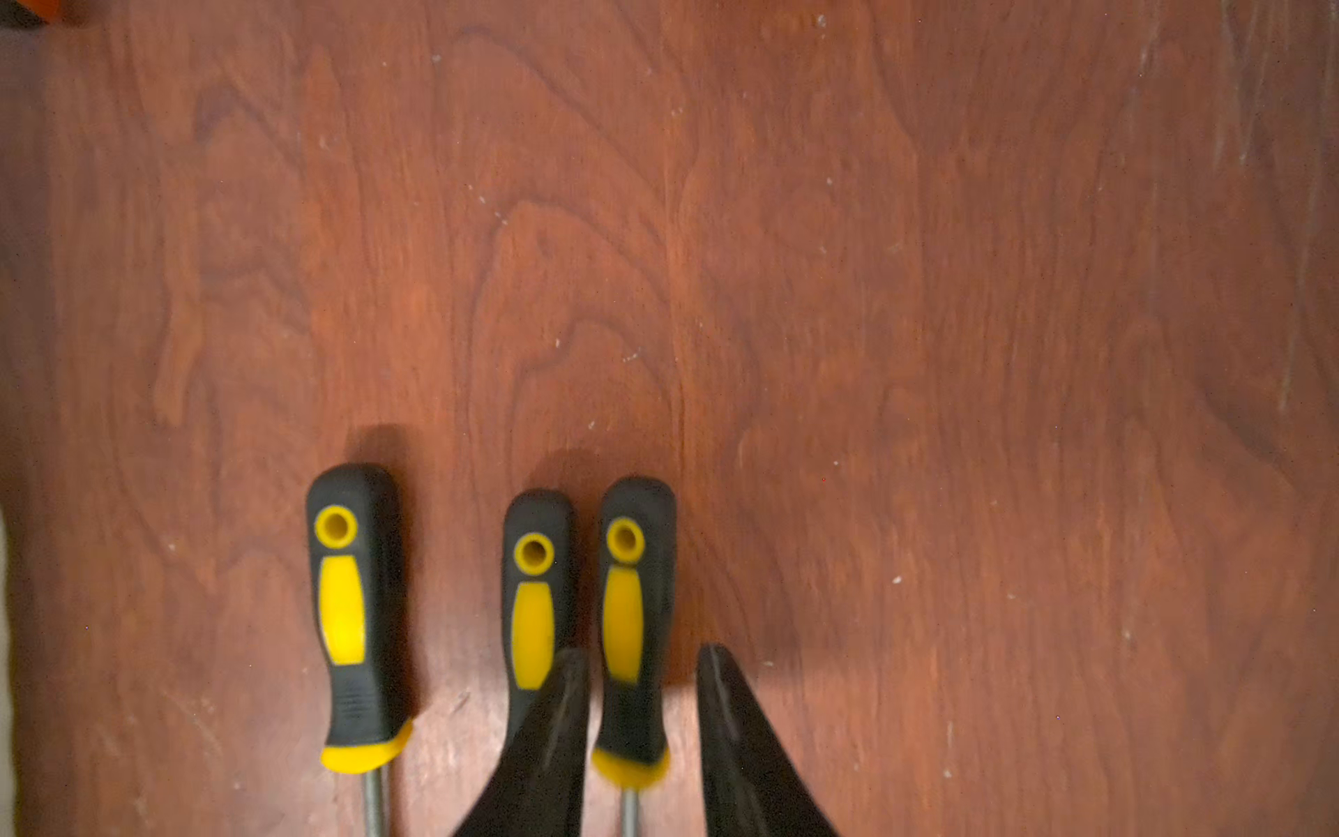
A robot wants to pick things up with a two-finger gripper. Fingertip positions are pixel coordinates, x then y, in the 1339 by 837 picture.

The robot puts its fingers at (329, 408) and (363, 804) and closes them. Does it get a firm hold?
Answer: Yes

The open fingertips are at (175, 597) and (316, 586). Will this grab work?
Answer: No

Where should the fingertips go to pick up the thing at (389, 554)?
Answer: [[285, 611], [452, 597]]

